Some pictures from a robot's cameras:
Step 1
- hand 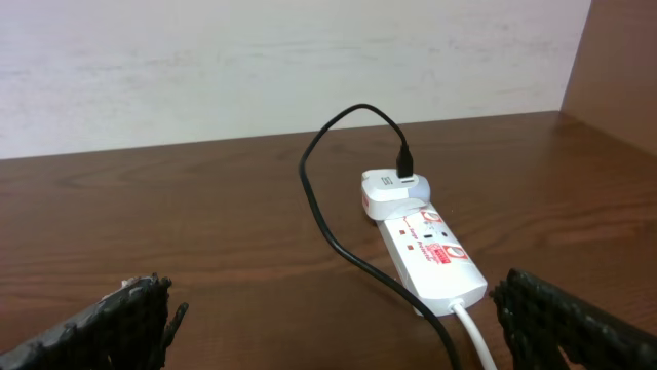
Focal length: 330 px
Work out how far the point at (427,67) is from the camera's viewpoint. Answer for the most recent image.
595 mm.
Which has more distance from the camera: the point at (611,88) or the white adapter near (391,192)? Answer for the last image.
The point at (611,88).
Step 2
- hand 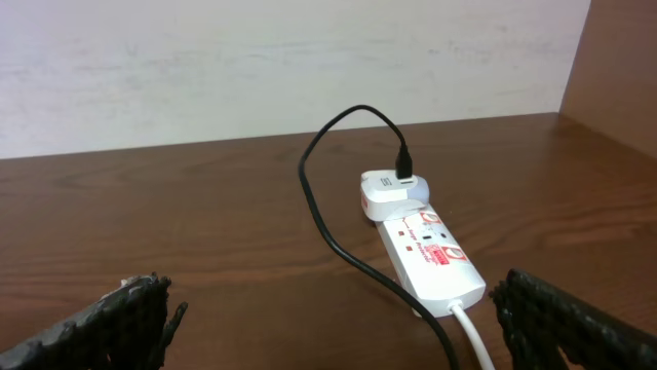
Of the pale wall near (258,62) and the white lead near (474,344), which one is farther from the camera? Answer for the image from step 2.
The pale wall.
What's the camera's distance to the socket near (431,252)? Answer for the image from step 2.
306 mm.
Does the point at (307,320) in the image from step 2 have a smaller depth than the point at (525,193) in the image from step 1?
Yes.
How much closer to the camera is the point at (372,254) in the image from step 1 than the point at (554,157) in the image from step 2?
163 mm.
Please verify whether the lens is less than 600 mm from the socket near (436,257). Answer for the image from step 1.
Yes.
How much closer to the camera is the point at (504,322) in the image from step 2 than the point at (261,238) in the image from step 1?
284 mm.
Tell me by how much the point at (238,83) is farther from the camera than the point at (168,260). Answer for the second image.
219 mm.
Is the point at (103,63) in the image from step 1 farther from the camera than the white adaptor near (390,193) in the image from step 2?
Yes.
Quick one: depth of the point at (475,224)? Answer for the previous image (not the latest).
376 mm.
